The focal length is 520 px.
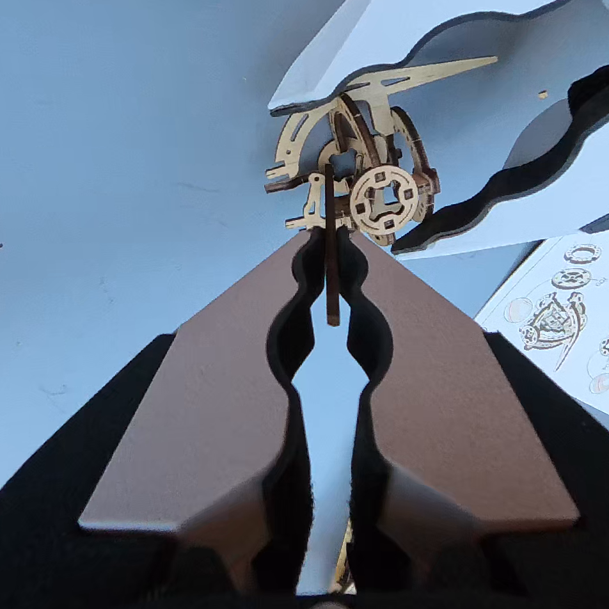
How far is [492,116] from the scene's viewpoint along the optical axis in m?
0.199

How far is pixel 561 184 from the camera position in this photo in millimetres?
137

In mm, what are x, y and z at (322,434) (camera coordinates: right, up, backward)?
(11, -67, -271)

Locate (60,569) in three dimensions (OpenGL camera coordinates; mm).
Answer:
(-28, -30, -63)

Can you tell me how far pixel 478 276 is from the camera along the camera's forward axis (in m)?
0.236

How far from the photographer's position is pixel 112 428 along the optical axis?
0.080 metres

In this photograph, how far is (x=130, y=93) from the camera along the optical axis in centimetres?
17.8

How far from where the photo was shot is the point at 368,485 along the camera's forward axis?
76mm

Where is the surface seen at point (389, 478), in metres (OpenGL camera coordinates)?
(0.012, -0.023, -0.070)

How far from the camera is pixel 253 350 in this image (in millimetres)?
93

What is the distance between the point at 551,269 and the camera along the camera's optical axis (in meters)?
0.236

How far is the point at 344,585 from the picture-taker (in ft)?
0.967
